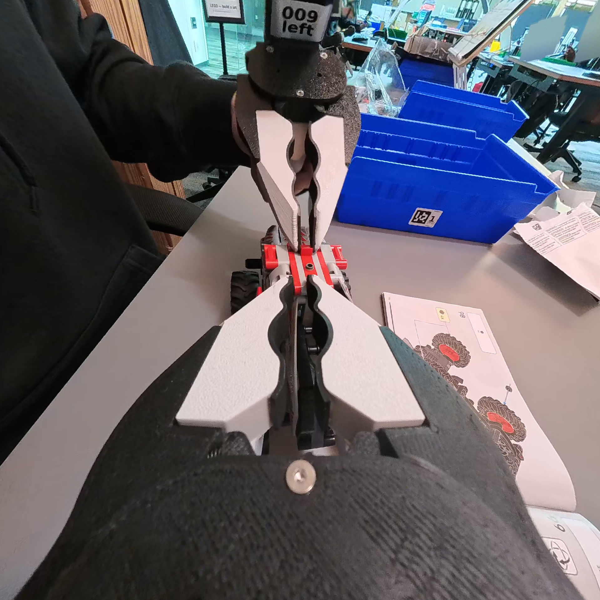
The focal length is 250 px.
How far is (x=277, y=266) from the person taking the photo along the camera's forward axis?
0.166 meters

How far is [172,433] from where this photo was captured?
0.060m

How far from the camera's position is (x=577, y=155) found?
3.369 metres

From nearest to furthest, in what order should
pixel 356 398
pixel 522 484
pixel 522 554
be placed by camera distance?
pixel 522 554
pixel 356 398
pixel 522 484

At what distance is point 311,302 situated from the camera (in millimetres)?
125

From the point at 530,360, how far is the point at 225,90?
1.426 ft

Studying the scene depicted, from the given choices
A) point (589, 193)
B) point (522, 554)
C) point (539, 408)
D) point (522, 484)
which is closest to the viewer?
point (522, 554)

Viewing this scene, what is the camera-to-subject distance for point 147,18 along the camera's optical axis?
1.046 meters

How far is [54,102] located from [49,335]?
0.184m

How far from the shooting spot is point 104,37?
0.274 meters

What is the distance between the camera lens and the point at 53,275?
0.195 meters

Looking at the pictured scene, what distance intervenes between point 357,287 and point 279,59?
0.227 m

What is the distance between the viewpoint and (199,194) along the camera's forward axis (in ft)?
4.949

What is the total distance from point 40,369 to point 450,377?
351mm

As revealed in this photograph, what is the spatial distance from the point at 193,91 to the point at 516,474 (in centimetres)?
45.4

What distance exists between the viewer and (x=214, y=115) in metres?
0.268

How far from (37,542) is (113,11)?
2.740 ft

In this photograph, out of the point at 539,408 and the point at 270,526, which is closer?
the point at 270,526

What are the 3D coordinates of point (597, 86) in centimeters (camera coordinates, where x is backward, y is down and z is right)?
(-213.7, -180.0, 251.2)

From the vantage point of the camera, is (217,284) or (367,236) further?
(367,236)

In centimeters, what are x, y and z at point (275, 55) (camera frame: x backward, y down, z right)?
(-18.4, -17.7, -1.8)

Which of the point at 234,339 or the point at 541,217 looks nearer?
the point at 234,339

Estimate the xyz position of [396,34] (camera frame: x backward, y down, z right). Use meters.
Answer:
(-2.734, -2.858, 1.038)
